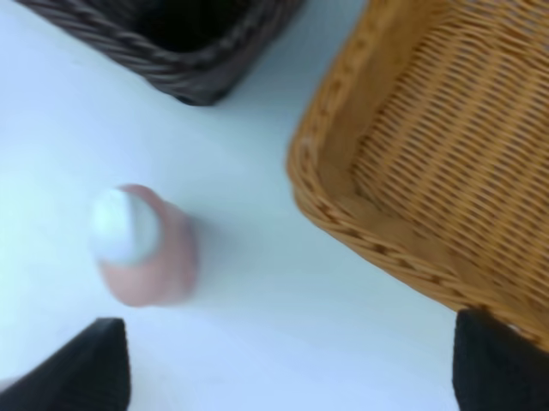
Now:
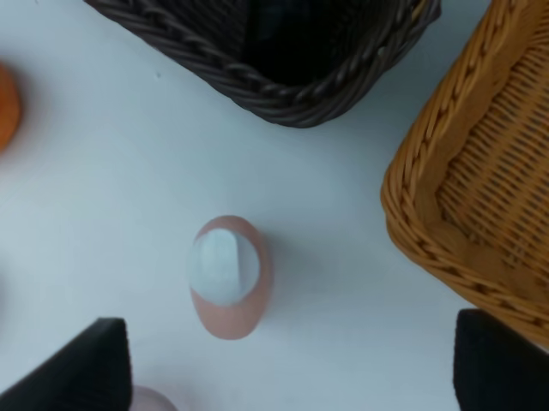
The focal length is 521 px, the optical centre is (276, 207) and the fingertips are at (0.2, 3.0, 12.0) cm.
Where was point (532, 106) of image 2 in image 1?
[437, 84]
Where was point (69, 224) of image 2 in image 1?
out of view
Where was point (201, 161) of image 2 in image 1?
[121, 143]
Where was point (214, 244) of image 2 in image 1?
[109, 204]
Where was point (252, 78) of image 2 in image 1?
[142, 46]
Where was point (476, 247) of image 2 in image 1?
[388, 218]
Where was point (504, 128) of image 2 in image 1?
[411, 106]
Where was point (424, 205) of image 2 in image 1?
[332, 178]
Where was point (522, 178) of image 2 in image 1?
[430, 153]
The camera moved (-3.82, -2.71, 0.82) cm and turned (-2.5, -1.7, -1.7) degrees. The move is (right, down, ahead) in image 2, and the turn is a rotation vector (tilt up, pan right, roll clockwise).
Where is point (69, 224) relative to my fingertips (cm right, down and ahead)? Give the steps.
In image 1: out of view, so can't triangulate
Depth by eye ~ 30.9 cm
Right of the camera = (x - centre x) * depth / focal length = (69 - 276) * 30.9 / 521 = -12.3 cm
Down from the camera = (y - centre y) * depth / focal length = (224 - 207) * 30.9 / 521 = 1.0 cm
Offset = (right, down, depth) - fingertips = (-12.3, 1.0, 30.9) - (0.2, 3.0, 12.0) = (-12.5, -2.0, 18.9) cm
Would the fingertips close on that exact spot? no
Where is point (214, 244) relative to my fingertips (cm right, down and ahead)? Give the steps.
In image 1: (109, 204)
Lens distortion: small
Without the rotation = (109, 204) rotated by (2.5, 1.7, 1.7) degrees = (126, 177)
Parallax in x = 126 - 214 = -88 px
Pixels from centre = 126 - 276 = -150 px
Depth = (focal length * move right - pixels from centre * move ahead) / parallax = (521 * (-3.82) - (-150) * 0.82) / (-88) = (-1990.22 - (-123)) / (-88) = -1867.22 / (-88) = 21.2 cm
Right of the camera = (x - centre x) * depth / focal length = (214 - 276) * 21.2 / 521 = -2.5 cm
Down from the camera = (y - centre y) * depth / focal length = (244 - 207) * 21.2 / 521 = 1.5 cm
Offset = (right, down, depth) - fingertips = (-2.5, 1.5, 21.2) - (0.2, 3.0, 12.0) = (-2.7, -1.5, 9.2) cm
Would the fingertips close on that exact spot? no
